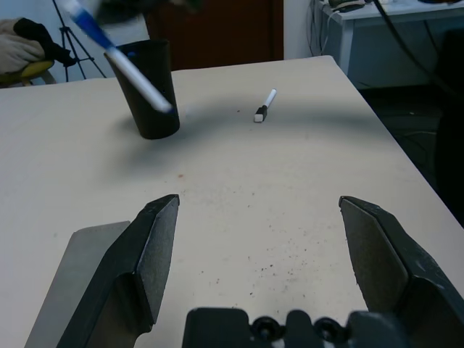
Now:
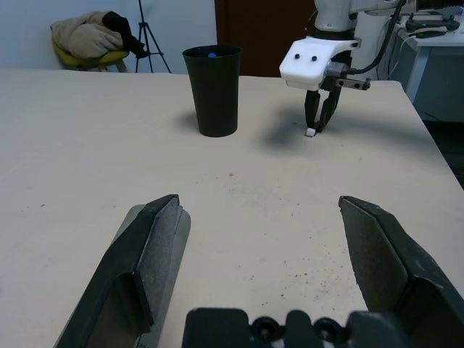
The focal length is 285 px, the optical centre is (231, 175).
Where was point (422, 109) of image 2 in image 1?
[355, 79]
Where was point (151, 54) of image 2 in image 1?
[80, 60]
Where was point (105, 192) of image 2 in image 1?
[43, 221]
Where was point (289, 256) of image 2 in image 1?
[252, 250]
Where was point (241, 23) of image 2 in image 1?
[171, 16]
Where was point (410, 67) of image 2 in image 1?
[339, 41]
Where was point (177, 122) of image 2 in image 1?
[115, 129]
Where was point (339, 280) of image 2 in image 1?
[305, 264]
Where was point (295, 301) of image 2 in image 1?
[265, 297]
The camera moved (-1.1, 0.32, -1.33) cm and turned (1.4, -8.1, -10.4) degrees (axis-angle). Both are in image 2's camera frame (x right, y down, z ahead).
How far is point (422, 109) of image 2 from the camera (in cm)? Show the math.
Same point in image 1: (355, 79)
Lens distortion: small
Without the rotation = (355, 79) rotated by (-1.4, 8.1, 10.4) degrees = (421, 109)
Disparity in x = 421 − 422 = -1 px, too small to triangulate
Depth ≈ 182.6 cm
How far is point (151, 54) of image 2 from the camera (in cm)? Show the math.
Same point in image 1: (80, 60)
Lens distortion: small
Without the rotation = (80, 60) rotated by (-1.4, 8.1, 10.4) degrees = (150, 54)
Disparity in x = 150 − 151 = -1 px, too small to triangulate
Depth ≈ 217.1 cm
